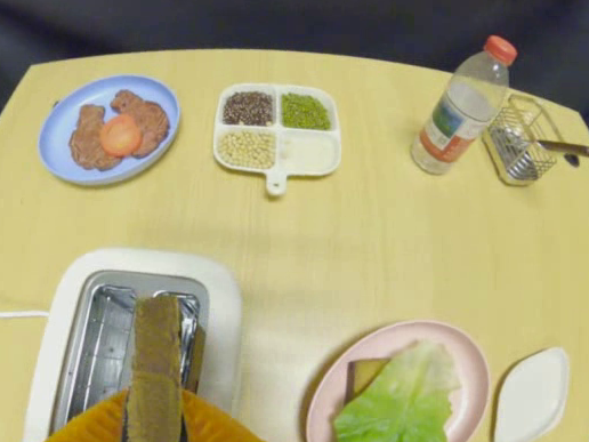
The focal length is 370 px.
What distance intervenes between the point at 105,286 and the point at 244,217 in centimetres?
22.8

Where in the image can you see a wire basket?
[521, 138]

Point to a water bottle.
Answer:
(462,110)

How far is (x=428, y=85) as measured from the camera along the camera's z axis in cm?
58.5

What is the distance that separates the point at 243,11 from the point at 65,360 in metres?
0.678

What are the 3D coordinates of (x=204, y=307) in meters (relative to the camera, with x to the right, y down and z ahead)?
(-0.049, 0.057, 0.201)

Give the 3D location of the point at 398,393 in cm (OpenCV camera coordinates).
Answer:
(11.8, 18.6, 31.6)

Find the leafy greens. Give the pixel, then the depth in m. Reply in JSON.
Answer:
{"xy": [398, 408], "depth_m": 0.308}

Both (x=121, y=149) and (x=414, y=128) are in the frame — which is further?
(x=414, y=128)

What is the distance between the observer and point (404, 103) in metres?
0.549

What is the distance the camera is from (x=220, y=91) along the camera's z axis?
505 millimetres

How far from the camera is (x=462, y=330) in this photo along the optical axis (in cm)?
35.4

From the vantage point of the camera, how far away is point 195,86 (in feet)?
1.657

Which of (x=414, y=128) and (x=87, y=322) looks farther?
(x=414, y=128)

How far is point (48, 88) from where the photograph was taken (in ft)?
1.548

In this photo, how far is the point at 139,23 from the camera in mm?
550

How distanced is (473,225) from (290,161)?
266 mm

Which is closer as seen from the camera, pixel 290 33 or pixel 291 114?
pixel 291 114

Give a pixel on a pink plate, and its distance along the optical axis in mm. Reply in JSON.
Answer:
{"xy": [462, 364], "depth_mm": 355}

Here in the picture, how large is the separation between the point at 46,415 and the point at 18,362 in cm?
21.5

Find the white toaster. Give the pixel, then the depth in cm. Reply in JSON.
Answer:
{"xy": [216, 283], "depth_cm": 20.7}

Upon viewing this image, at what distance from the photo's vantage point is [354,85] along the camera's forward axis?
552 millimetres

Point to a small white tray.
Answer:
[531,396]
